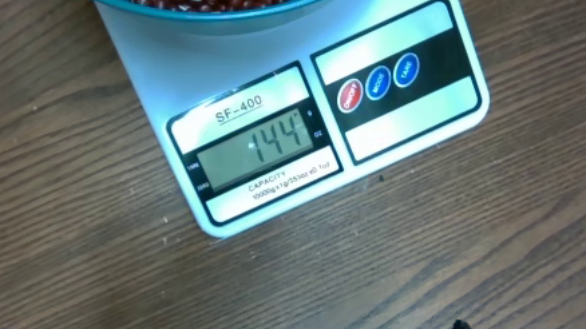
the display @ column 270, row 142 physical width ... 0.7 inches
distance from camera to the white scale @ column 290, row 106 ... 8.0 inches
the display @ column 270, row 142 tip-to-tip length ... 2.0 inches
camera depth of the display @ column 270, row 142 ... 8.1 inches
